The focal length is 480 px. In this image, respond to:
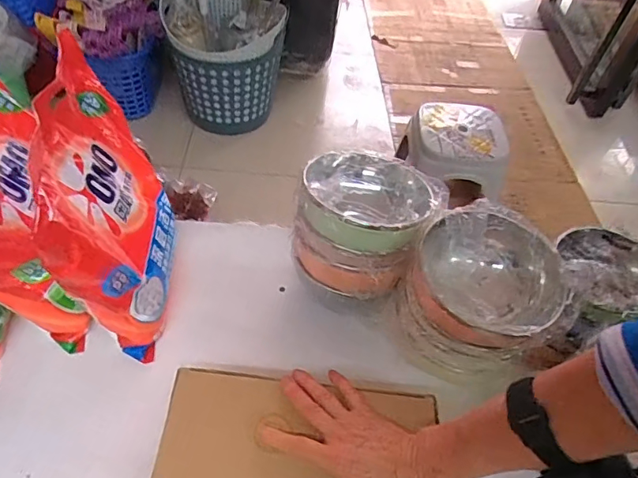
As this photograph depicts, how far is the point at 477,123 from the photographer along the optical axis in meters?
1.416

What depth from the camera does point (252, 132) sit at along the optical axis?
6.079 ft

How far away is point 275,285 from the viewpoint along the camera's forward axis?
0.731 meters

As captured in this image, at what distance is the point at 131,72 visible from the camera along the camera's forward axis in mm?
1609

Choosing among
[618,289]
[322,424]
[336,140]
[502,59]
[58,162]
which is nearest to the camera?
[322,424]

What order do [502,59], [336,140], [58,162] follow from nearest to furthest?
[58,162] < [336,140] < [502,59]

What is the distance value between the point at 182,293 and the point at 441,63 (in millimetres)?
1854

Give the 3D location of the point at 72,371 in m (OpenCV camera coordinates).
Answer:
(-0.328, 0.177, 0.621)

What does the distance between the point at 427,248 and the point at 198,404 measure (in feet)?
1.019

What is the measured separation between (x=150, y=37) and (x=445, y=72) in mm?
1206

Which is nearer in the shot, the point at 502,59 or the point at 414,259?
the point at 414,259

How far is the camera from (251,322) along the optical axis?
682 mm

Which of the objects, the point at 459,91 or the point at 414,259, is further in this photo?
the point at 459,91

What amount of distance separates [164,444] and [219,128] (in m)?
1.444

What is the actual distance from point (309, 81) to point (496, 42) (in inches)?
38.41

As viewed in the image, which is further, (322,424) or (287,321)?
(287,321)

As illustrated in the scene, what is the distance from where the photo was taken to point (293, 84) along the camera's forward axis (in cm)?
190.7

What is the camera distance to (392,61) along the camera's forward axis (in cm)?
218.6

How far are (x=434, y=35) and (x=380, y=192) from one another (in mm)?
1940

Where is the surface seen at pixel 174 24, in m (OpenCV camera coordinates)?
(-0.445, -0.657, 1.510)

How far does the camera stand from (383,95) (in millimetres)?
1990

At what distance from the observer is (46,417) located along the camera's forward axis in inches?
23.28

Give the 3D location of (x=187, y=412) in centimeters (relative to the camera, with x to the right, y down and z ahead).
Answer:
(-13.2, 17.5, 47.3)
